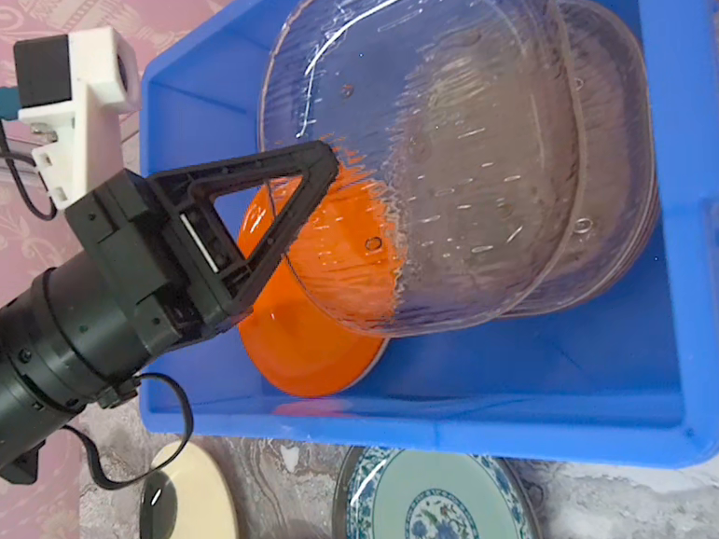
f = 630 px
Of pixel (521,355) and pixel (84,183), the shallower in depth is pixel (84,183).
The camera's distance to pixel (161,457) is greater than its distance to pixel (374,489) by 16cm.
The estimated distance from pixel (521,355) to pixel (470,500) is 8cm.
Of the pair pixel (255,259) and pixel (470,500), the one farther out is pixel (470,500).
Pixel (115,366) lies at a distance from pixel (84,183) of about 8cm.
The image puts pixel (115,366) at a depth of 27cm.
